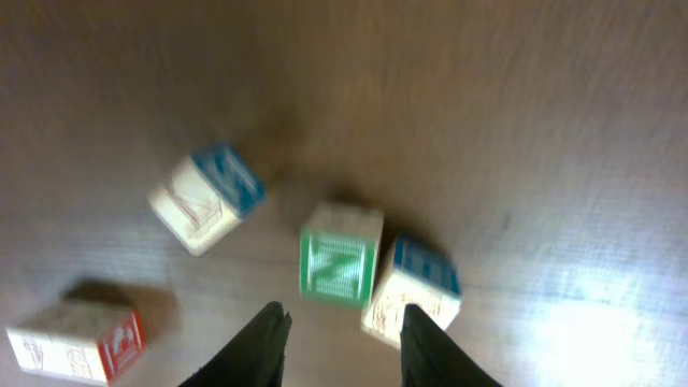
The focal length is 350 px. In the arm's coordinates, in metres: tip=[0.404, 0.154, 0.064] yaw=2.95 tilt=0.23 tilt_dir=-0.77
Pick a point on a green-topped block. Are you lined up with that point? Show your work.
Green-topped block: pixel (342, 229)
Where the gripper would land: (361, 254)
Offset right in the picture ≈ -0.009 m
Offset up in the picture ≈ 0.005 m
Picture right, in the arm's axes = (cos(yaw), sin(yaw)) = (cos(2.95), sin(2.95)) = (-0.982, 0.190)
Picture up, in the arm's axes = (-sin(yaw), cos(yaw)) = (-0.190, -0.982)
Move = offset right × picture right + offset up × picture up = -0.009 × (-0.982, 0.190) + 0.005 × (-0.190, -0.982) = (0.008, -0.007) m
New position = tip + move = (0.404, 0.154) + (0.008, -0.007) = (0.412, 0.147) m
Distance to move = √(0.008² + (-0.007)²) = 0.011 m
Lined up (within 0.02 m)? 0.011 < 0.02, so yes
